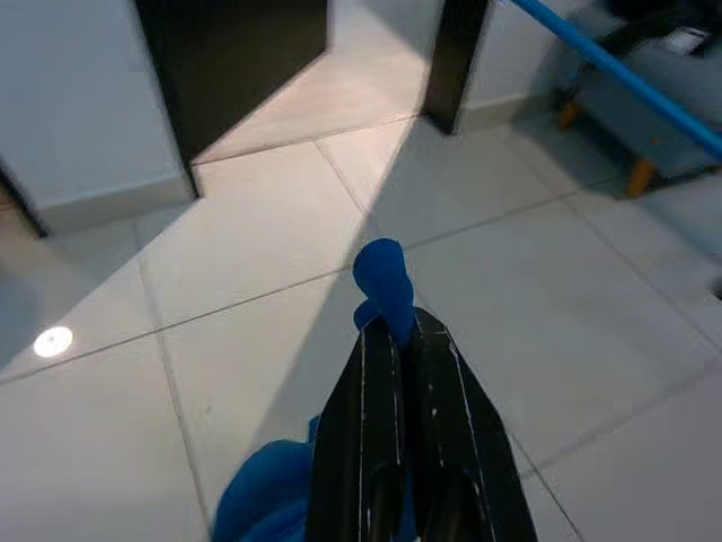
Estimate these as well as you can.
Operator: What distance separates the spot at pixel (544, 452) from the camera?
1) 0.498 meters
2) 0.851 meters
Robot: 2
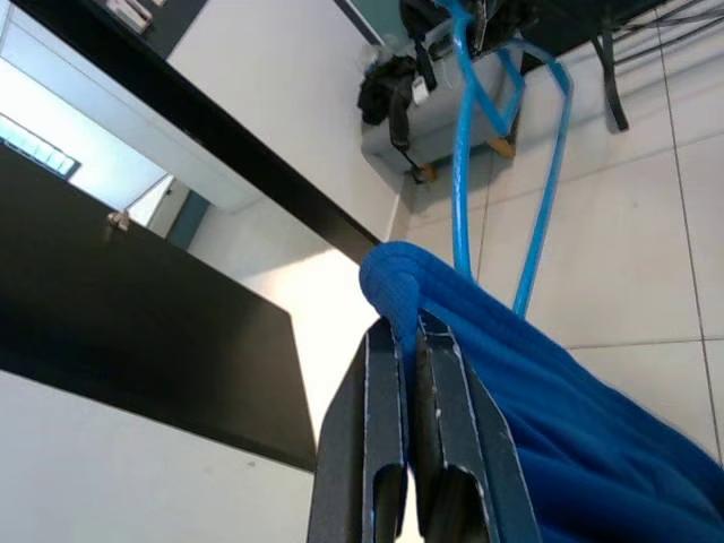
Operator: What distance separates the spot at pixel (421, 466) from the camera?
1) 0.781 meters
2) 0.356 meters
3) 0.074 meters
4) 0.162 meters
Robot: 3
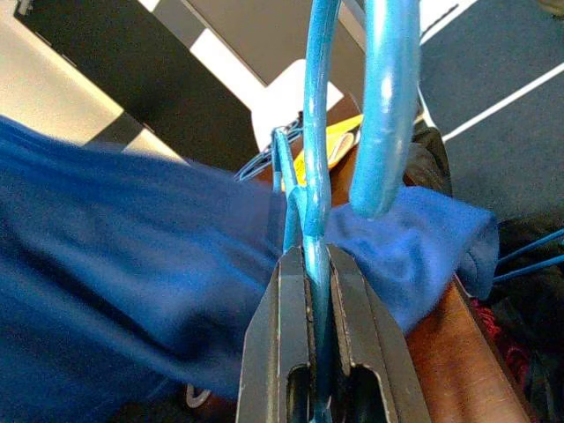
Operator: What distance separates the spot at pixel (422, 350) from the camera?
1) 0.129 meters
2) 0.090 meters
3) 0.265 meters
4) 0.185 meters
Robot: 4
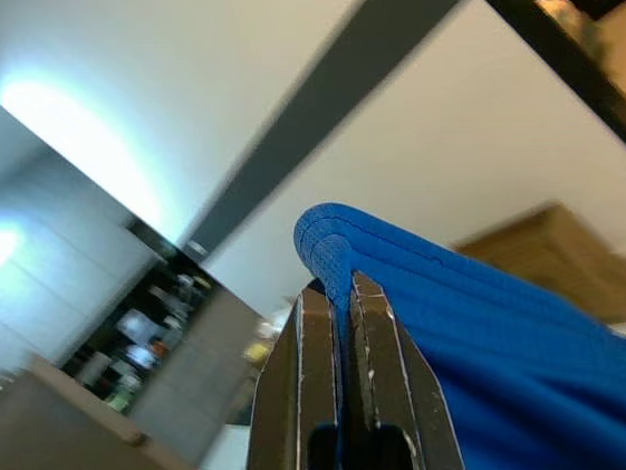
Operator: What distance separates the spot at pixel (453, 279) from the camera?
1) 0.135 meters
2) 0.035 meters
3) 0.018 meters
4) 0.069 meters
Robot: 1
